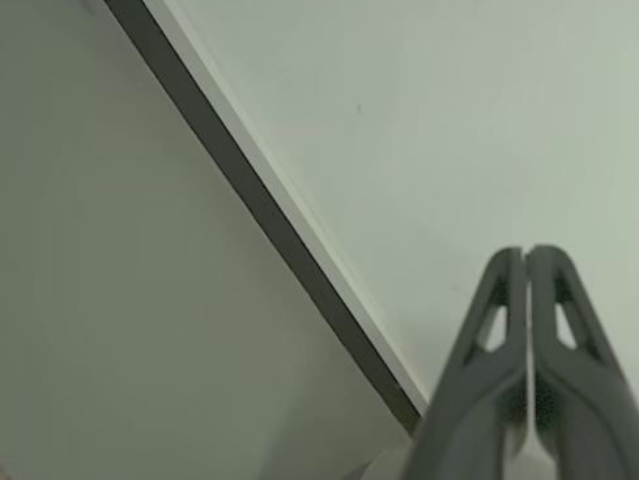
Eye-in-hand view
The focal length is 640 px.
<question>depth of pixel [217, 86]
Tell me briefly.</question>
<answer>It's roughly 0.756 metres from the lens.</answer>
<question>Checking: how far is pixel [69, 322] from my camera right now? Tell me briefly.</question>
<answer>Pixel [69, 322] sits about 0.636 metres away.</answer>
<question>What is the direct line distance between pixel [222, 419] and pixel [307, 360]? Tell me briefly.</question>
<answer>I get 0.168 metres.</answer>
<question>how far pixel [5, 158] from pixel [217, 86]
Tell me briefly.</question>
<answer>Approximately 0.223 metres.</answer>
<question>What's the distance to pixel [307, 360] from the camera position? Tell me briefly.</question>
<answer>0.890 metres or so.</answer>
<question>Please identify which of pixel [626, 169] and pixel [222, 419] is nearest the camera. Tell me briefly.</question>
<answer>I'd say pixel [626, 169].</answer>
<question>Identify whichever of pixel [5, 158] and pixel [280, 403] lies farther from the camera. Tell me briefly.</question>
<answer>Pixel [280, 403], it's more distant.</answer>
